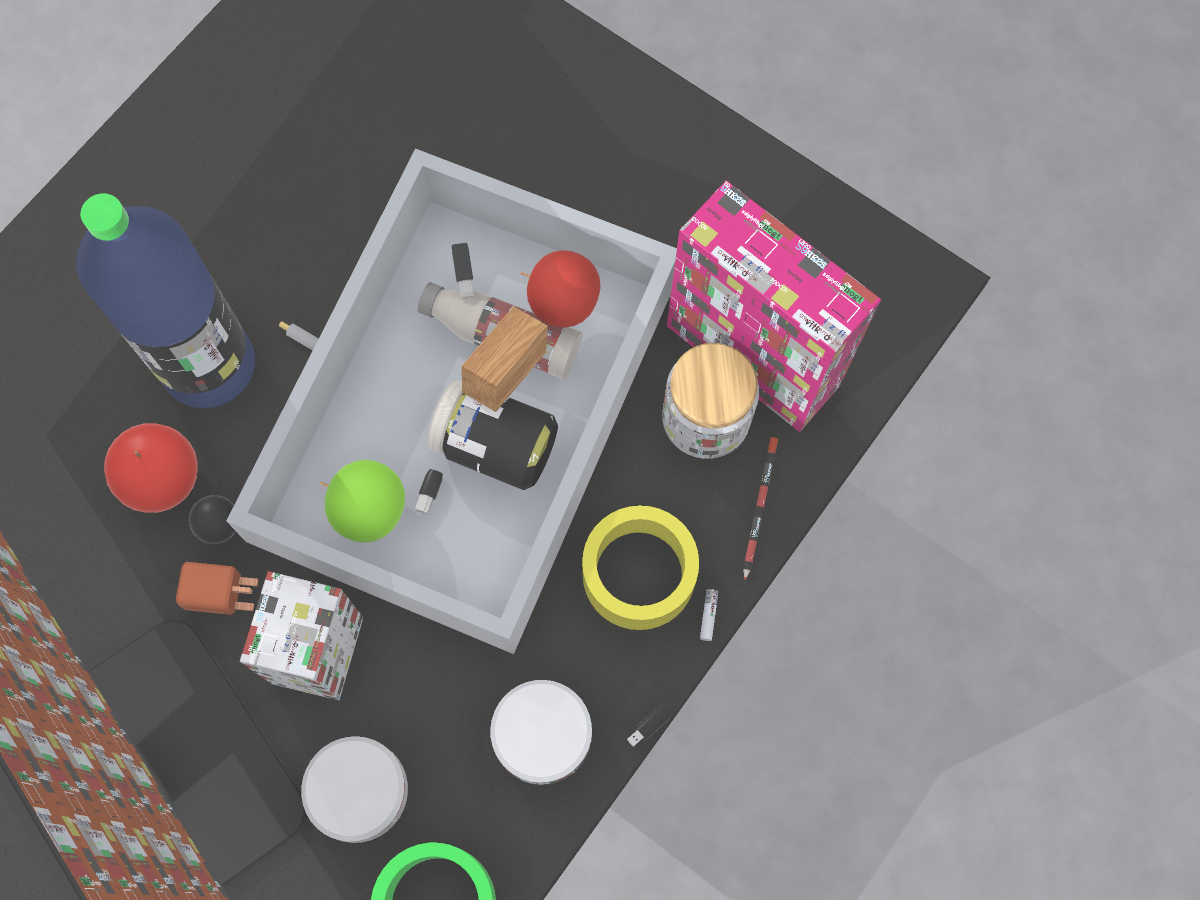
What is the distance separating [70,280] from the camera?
139.3cm

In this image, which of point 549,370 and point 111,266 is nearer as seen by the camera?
point 111,266

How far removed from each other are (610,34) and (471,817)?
76.7 centimetres

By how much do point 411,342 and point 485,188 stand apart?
0.16 meters

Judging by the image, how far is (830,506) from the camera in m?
1.97

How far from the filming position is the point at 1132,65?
2.17 m

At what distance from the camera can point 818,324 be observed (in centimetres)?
116.3

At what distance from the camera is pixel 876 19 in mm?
2188

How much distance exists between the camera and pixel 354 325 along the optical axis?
4.381ft

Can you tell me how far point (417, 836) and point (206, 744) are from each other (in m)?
0.20

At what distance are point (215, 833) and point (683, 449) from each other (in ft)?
1.70

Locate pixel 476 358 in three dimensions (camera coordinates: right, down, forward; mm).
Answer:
(-105, -78, 1259)

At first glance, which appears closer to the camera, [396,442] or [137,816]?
[137,816]

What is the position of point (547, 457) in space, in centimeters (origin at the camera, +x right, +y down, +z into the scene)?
(-4.7, 0.7, 132.6)

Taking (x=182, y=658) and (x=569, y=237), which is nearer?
(x=182, y=658)

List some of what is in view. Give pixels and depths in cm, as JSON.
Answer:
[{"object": "battery", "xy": [709, 615], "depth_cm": 129.2}, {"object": "bottle", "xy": [163, 301], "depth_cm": 113.9}]

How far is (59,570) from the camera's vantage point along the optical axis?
4.301ft

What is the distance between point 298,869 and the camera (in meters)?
1.24
